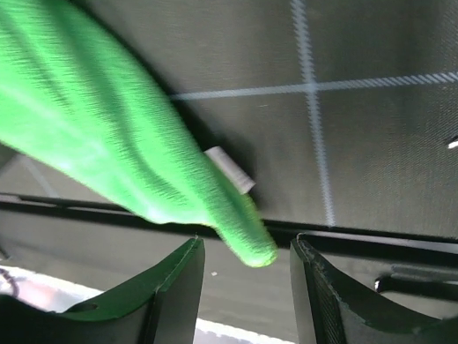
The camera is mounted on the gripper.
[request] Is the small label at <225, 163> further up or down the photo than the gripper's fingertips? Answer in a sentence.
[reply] The small label at <225, 163> is further up in the photo.
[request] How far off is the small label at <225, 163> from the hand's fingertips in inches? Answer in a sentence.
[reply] The gap from the gripper tips to the small label at <225, 163> is around 1.5 inches.
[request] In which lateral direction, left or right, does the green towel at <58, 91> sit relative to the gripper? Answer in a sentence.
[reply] The green towel at <58, 91> is positioned to the gripper's left.
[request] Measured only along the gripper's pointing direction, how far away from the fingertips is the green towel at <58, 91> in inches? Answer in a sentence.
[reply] The forward distance from the fingertips along the gripper's pointing direction to the green towel at <58, 91> is 1.6 inches.
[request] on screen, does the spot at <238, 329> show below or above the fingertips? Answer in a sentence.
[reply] In the camera image, the spot at <238, 329> is below the fingertips.
